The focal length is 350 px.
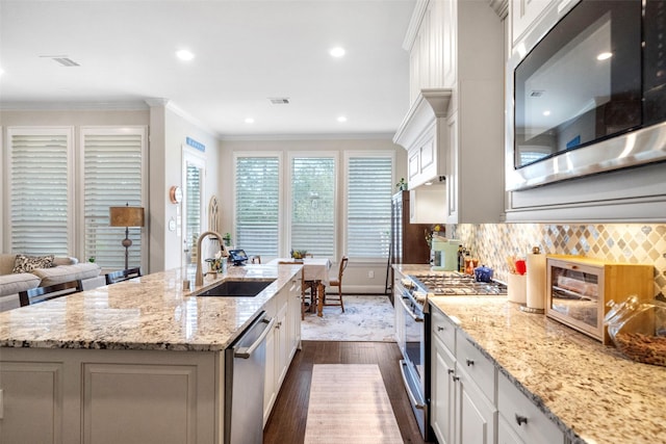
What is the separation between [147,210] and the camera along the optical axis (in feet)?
16.8

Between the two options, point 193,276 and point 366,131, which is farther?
point 366,131

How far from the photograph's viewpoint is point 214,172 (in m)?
6.87

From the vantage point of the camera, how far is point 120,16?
297 cm

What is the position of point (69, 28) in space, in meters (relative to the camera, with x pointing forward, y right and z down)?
(3.18, -2.39, -1.76)

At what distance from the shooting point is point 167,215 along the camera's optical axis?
16.8 feet

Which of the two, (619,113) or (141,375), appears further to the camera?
(141,375)

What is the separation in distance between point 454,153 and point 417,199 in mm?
1321

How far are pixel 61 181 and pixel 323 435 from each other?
5399mm

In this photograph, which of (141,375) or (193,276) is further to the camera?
(193,276)

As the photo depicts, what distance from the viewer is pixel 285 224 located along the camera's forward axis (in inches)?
273

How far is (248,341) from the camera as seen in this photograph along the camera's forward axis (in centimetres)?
163

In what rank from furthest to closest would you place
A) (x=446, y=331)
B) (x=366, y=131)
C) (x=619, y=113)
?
(x=366, y=131) → (x=446, y=331) → (x=619, y=113)

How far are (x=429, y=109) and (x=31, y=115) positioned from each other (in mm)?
6005

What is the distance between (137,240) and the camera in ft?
17.0

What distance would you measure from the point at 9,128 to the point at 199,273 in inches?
205

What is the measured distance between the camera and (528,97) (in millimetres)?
1438

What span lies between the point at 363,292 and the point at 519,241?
4758 mm

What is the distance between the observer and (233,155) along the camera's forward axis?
279 inches

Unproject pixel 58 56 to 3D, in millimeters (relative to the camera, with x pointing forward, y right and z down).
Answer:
(3717, -2903, -1752)

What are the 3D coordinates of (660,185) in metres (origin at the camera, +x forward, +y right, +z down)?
(0.79, 0.74, -0.08)

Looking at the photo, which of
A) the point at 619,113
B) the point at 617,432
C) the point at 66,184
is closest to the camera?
the point at 617,432

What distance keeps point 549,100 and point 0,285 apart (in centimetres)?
406
